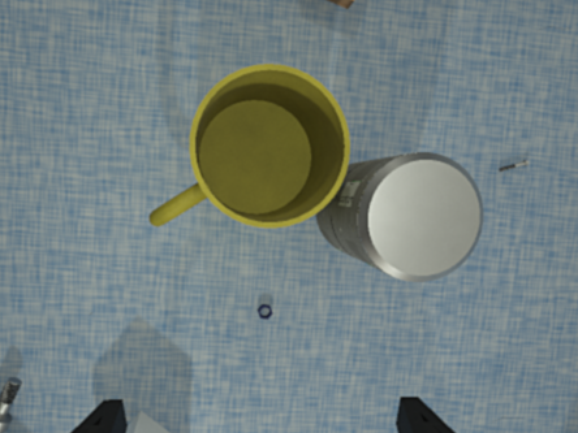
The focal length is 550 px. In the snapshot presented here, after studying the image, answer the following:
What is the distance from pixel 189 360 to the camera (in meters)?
0.384

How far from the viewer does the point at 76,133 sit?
0.366 m

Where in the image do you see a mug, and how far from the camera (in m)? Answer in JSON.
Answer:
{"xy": [264, 148], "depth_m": 0.380}

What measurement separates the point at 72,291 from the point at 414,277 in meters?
0.234

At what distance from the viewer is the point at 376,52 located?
1.284ft

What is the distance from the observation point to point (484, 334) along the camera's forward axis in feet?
1.361

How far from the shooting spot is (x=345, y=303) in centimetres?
39.8

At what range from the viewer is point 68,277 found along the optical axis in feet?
1.212

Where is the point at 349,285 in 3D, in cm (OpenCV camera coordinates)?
(4.4, 5.1, 39.8)

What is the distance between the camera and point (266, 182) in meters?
0.381

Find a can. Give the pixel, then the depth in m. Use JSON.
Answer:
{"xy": [405, 215], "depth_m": 0.274}

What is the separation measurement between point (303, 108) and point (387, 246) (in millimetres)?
114

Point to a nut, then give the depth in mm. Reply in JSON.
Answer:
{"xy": [266, 316], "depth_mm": 386}

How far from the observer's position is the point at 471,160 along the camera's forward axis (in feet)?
1.331

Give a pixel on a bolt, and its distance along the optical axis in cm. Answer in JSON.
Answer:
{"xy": [1, 407], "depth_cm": 35.4}

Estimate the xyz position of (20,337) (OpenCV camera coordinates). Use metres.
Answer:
(-0.186, 0.084, 0.367)

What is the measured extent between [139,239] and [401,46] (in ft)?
0.747
